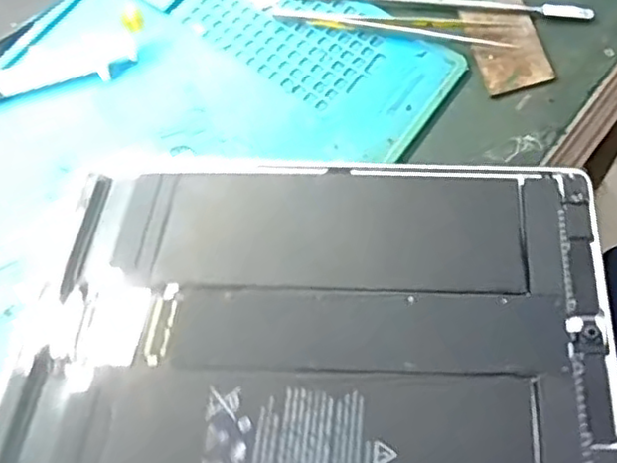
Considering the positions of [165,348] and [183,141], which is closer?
[165,348]

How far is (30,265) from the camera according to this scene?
358 mm

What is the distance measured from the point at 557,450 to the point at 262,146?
199 millimetres

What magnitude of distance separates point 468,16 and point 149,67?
175mm

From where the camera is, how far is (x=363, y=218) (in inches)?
12.62

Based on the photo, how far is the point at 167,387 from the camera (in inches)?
11.56

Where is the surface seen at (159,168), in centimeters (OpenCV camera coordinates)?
(-7.1, -3.2, 35.0)

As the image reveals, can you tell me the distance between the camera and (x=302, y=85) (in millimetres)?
361

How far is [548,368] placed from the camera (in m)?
0.270

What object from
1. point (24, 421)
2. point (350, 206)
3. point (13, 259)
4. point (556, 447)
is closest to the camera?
point (556, 447)

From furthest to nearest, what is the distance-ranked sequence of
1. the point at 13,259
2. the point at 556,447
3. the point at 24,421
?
1. the point at 13,259
2. the point at 24,421
3. the point at 556,447

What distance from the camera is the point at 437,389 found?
10.85 inches

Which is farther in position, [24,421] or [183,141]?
[183,141]

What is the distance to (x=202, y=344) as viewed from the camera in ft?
0.987

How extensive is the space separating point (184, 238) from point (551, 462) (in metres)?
0.188

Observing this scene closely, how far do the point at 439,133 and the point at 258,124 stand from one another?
3.68 inches

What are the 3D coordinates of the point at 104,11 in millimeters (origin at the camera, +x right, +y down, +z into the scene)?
(-110, -123, 392)

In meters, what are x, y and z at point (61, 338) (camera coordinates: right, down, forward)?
(-0.101, 0.044, 0.312)

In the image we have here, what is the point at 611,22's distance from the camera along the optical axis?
1.106 ft

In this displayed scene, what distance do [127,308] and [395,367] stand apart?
0.392 ft

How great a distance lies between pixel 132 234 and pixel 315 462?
5.38 inches

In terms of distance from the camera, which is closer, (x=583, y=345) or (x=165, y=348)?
(x=583, y=345)

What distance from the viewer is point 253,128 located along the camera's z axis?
13.96 inches
